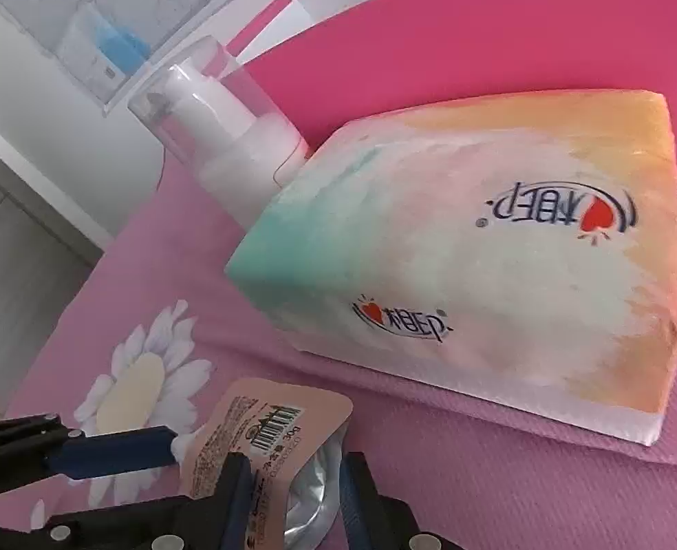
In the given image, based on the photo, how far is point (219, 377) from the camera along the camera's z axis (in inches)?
7.22

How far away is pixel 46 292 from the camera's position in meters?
1.134

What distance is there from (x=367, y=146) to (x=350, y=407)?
0.260 feet

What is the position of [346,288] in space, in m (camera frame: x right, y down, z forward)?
(0.002, 0.003, 0.099)

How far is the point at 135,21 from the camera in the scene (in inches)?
17.26

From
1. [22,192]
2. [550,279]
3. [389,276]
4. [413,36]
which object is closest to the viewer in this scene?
[550,279]

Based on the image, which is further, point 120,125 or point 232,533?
point 120,125

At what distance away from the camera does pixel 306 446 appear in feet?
0.362

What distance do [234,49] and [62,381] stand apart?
11.65 inches

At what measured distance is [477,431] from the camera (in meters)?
0.106

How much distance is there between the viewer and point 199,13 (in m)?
0.399

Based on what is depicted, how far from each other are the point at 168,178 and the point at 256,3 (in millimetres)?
261

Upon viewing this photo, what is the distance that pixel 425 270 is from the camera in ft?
0.275

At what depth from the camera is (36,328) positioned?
1.099 meters

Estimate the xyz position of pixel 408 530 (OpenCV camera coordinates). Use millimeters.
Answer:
(15, 51, 74)

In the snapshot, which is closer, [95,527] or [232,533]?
[232,533]

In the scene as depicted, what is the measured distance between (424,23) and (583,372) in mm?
111

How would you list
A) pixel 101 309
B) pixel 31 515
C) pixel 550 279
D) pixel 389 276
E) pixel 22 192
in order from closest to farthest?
1. pixel 550 279
2. pixel 389 276
3. pixel 31 515
4. pixel 101 309
5. pixel 22 192

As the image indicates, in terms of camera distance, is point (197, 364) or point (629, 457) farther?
point (197, 364)

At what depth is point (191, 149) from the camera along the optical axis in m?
0.151

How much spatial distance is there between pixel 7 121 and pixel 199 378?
48.42 inches

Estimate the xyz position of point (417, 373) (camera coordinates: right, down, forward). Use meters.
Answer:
(0.022, 0.026, 0.111)
